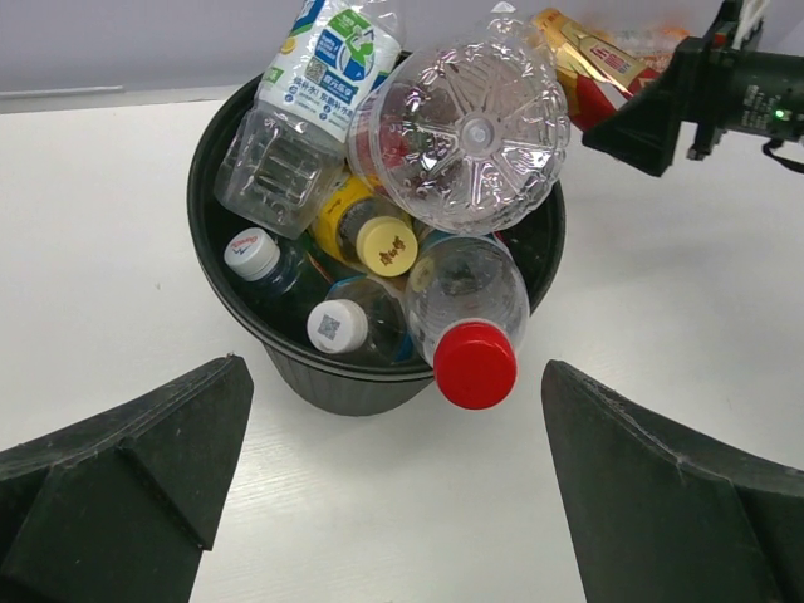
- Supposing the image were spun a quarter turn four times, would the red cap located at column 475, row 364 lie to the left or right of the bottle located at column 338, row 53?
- right
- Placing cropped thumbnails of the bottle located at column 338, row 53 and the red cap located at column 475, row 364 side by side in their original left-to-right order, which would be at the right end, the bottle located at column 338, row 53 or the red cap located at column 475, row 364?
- the red cap
